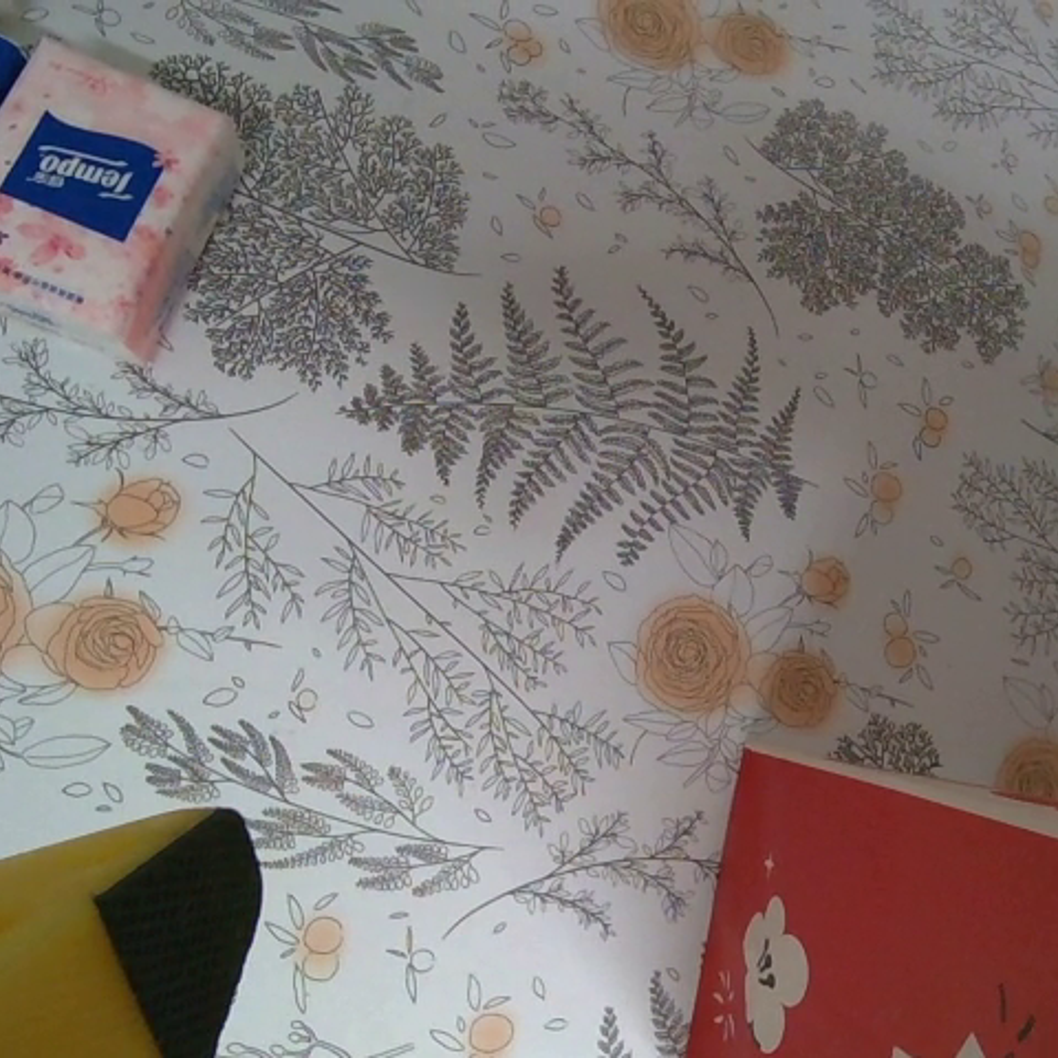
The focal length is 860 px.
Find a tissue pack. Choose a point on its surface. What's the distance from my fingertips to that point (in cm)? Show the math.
Where the fingertips would meet: at (672, 844), depth ≈ 9.4 cm
Tissue pack: at (98, 188), depth ≈ 23.4 cm
Forward = object depth - fingertip depth = 23.4 - 9.4 = 14.0 cm
Right of the fingertips ≈ -15.5 cm
Down from the fingertips ≈ -12.8 cm
Straight-line distance = sqrt(forward^2 + right^2 + down^2) = sqrt(14.0^2 + (-15.5)^2 + (-12.8)^2) = 24.5 cm
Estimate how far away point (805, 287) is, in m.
0.327
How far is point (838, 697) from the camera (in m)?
0.305
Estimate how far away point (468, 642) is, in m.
0.271
